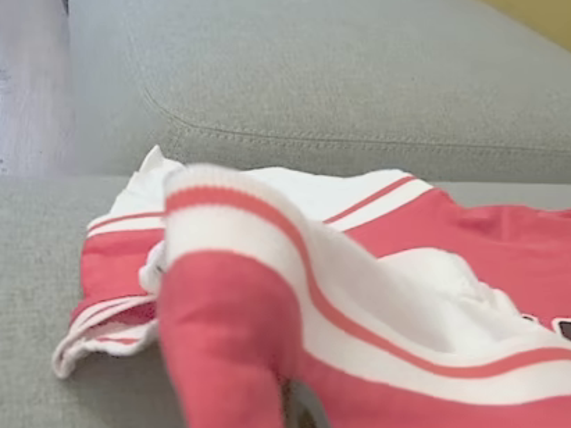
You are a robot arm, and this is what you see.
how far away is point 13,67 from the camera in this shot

1482 mm.

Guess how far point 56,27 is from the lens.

1766 mm.

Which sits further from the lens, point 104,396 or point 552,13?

Point 552,13.

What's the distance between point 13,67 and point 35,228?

1337 mm.

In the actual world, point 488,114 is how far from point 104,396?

489 mm.

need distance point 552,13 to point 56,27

1225 mm.

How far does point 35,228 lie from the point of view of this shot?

271 mm.

